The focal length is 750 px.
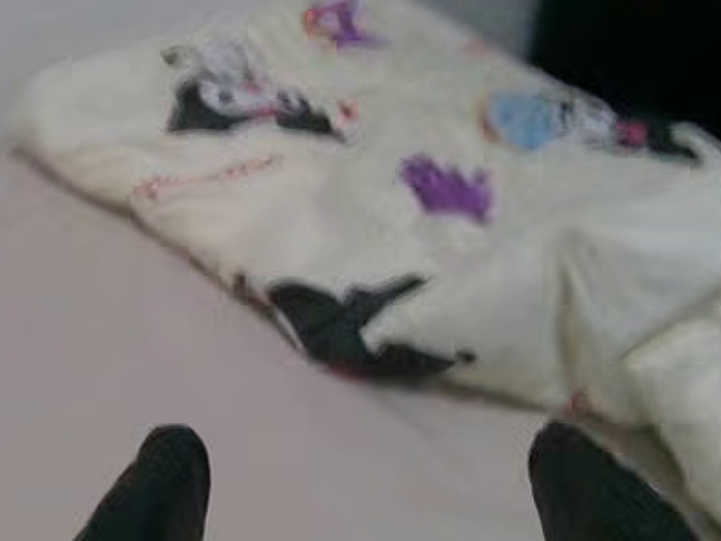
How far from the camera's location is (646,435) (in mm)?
570

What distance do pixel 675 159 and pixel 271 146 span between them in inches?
17.87

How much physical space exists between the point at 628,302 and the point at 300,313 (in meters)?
0.242

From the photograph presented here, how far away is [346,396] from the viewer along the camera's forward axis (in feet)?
1.910

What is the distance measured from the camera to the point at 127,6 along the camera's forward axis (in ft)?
2.891

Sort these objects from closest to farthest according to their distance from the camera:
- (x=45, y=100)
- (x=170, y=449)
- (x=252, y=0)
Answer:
1. (x=170, y=449)
2. (x=45, y=100)
3. (x=252, y=0)

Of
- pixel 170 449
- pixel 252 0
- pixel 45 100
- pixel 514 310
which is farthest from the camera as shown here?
pixel 252 0

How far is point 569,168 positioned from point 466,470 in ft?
1.360

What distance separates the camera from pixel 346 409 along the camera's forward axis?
57.2cm

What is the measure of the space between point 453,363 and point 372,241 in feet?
0.495

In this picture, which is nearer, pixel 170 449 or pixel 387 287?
pixel 170 449

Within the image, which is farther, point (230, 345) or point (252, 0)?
point (252, 0)

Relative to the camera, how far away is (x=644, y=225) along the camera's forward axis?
53.5 cm

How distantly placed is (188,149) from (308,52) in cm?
27.2

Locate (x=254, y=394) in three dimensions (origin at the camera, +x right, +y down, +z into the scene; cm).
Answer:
(-8.2, 9.6, 57.5)

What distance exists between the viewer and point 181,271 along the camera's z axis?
68.5 cm

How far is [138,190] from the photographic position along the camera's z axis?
72.0cm

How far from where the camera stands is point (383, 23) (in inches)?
40.93

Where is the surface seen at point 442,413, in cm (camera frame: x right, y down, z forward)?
(6.3, 11.0, 57.8)

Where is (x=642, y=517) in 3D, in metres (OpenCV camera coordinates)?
(0.030, 0.027, 0.081)

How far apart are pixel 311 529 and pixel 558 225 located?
270 mm

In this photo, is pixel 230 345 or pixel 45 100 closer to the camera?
pixel 230 345

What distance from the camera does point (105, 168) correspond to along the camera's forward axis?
2.450 feet
